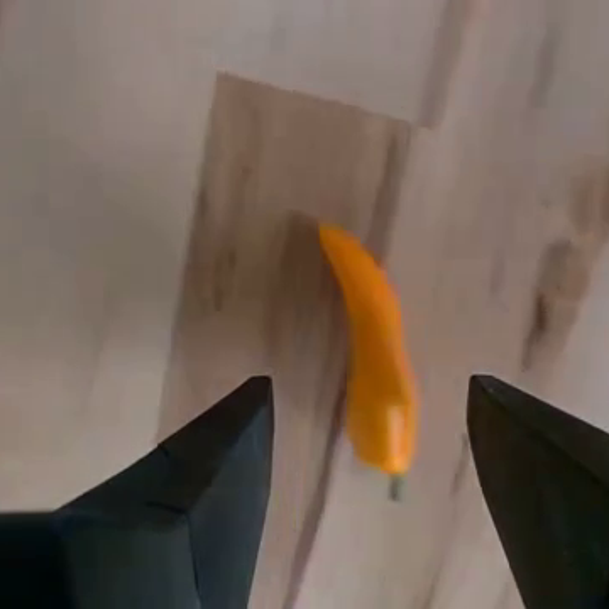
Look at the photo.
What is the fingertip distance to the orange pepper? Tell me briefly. Straight-line range from the fingertips to the orange pepper: 17 millimetres.
